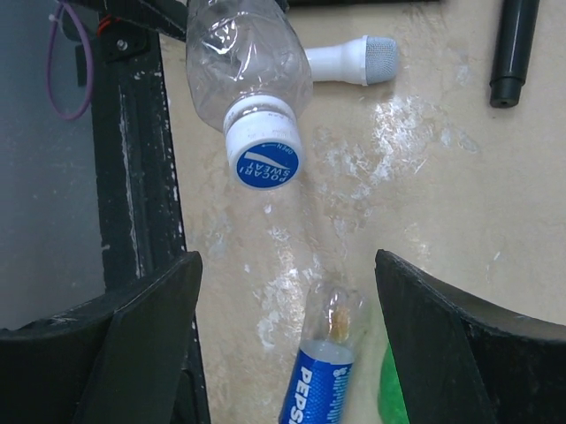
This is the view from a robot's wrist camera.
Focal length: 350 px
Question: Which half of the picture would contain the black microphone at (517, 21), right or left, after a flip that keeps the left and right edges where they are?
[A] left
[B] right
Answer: B

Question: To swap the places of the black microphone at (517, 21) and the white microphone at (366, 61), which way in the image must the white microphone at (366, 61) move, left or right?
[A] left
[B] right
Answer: B

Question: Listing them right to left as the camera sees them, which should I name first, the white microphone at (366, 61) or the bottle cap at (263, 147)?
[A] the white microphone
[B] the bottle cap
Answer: A

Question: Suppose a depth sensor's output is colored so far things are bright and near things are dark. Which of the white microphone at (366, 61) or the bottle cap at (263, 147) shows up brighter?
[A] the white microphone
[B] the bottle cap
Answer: A

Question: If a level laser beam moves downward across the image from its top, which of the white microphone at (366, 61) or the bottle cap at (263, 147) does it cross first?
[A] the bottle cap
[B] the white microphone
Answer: B

